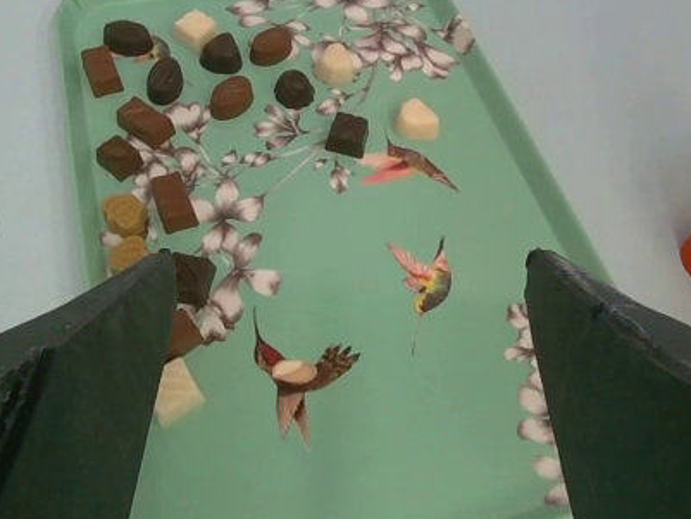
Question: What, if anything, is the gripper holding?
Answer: The gripper is not holding anything.

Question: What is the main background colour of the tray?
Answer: Light green

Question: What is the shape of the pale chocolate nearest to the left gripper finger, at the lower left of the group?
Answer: Roughly rectangular

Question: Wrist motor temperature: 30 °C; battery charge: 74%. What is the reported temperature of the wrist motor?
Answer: The wrist motor temperature is 30 °C.

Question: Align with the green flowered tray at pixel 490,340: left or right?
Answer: Right.

